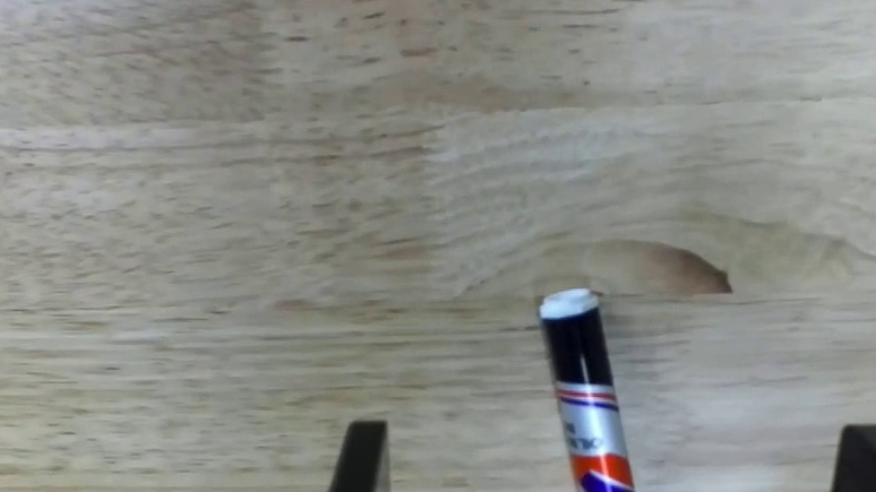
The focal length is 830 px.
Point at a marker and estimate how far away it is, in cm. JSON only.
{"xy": [603, 475], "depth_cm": 22.9}
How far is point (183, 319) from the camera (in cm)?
23.9
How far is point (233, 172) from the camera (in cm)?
22.9
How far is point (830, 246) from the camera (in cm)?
22.6
